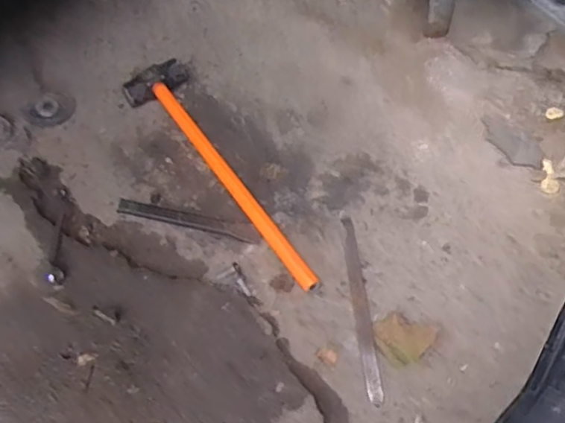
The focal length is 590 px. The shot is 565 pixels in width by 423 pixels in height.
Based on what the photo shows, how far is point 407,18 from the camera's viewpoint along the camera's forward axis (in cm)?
98.8

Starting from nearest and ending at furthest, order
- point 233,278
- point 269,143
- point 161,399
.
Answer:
point 161,399
point 233,278
point 269,143

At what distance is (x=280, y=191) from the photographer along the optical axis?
2.799ft

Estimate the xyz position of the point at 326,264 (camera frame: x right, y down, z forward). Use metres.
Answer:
(0.060, 0.072, 0.804)

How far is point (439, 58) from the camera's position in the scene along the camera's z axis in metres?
0.941

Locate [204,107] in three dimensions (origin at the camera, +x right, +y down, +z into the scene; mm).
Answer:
(-116, -155, 876)

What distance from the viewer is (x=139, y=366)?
73.4cm

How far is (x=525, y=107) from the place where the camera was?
2.925 ft

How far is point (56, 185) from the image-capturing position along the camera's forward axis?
0.778m

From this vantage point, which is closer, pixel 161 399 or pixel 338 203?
pixel 161 399

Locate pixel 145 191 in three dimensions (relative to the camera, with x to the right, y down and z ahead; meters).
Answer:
(-0.192, -0.029, 0.828)

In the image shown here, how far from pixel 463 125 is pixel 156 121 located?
0.457 metres

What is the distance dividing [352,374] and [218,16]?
60.4 cm

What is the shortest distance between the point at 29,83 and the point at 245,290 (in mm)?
377

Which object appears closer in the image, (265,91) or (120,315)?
(120,315)

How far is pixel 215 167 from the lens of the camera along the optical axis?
83.1 cm

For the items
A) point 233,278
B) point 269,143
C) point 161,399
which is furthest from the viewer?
point 269,143

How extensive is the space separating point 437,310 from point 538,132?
0.321 meters

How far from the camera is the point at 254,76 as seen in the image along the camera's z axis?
93.4 centimetres

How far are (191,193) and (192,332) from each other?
19.8 cm

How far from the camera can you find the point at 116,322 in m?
0.756

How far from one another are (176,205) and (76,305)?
18.7cm
